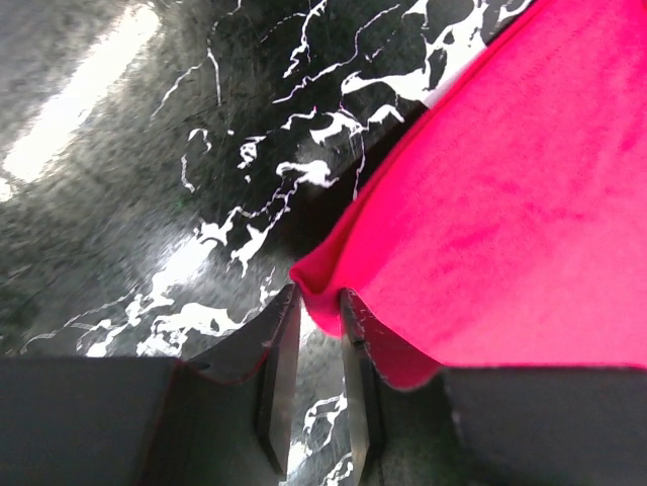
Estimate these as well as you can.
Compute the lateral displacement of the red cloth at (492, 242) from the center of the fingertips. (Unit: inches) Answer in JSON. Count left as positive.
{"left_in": -3.2}
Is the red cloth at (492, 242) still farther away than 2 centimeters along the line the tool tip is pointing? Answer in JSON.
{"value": true}
